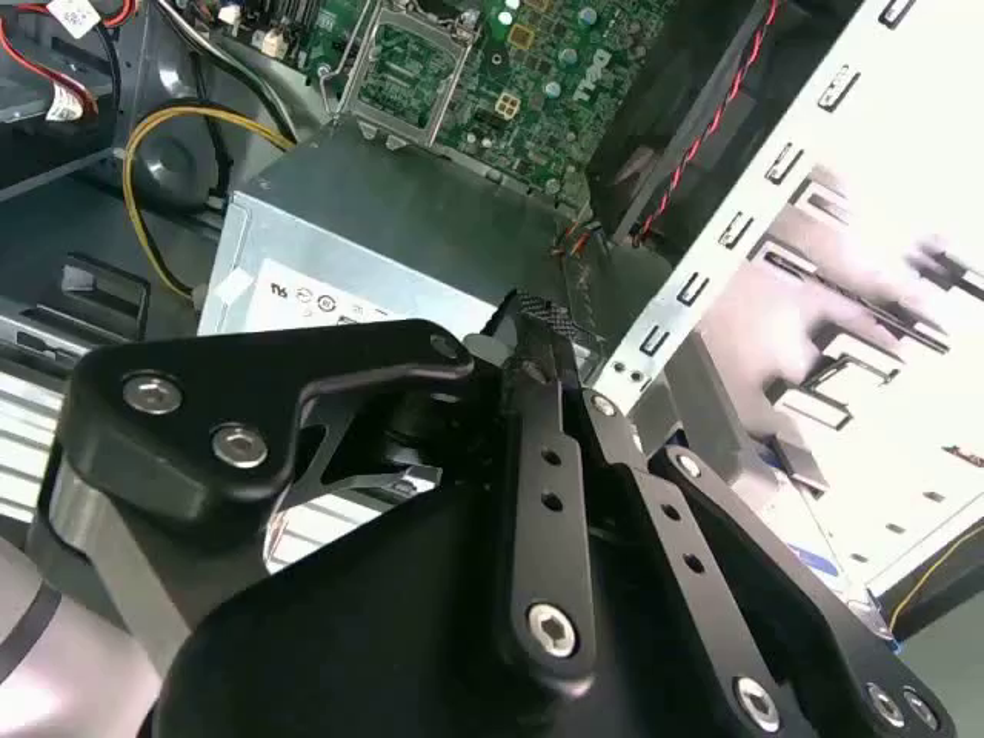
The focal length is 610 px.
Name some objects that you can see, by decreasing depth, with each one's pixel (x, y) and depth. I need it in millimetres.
green motherboard: [541, 83], 305 mm
yellow cable: [151, 122], 287 mm
silver power supply unit: [343, 228], 212 mm

